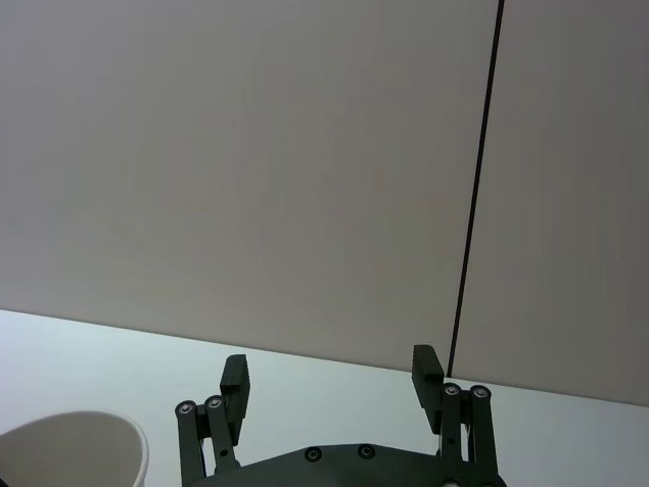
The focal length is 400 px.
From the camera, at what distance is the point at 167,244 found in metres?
0.459

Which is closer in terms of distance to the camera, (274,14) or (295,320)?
(274,14)

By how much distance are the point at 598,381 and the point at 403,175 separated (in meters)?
0.274

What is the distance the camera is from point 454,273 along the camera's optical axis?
15.08 inches

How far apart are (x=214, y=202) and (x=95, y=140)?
153mm

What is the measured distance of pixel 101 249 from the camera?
487 millimetres

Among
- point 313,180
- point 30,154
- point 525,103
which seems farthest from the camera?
point 30,154

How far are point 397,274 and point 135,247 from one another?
305 mm

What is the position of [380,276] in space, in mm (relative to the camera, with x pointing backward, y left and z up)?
(-404, -56, -33)

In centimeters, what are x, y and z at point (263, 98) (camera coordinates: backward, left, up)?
(-37.3, 5.7, 13.5)

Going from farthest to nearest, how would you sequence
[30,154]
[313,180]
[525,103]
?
1. [30,154]
2. [313,180]
3. [525,103]

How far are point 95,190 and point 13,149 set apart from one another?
11.5cm

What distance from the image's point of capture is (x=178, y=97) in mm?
395

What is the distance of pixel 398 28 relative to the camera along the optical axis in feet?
1.065

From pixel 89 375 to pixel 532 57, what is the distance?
20.29 inches

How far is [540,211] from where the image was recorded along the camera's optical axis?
345 millimetres

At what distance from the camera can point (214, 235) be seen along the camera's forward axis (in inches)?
17.27

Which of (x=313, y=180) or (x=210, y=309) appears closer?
(x=313, y=180)

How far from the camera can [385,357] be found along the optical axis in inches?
17.12

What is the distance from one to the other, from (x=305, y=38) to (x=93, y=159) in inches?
10.84

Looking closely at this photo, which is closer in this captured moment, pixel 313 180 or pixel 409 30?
pixel 409 30

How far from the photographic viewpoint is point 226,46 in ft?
1.199

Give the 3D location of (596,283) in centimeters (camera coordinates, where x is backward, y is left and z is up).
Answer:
(-35.4, -23.9, -3.5)
